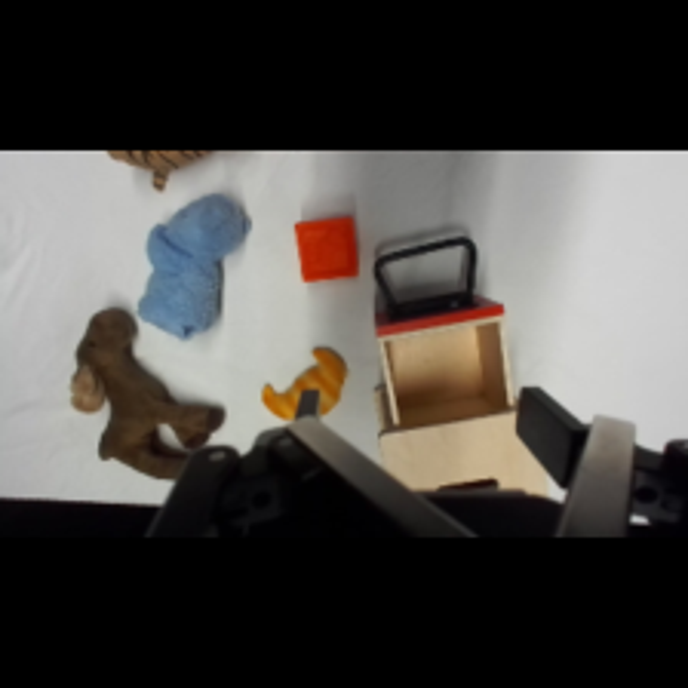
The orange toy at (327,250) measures 5 cm across.
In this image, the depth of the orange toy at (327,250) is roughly 36 cm.
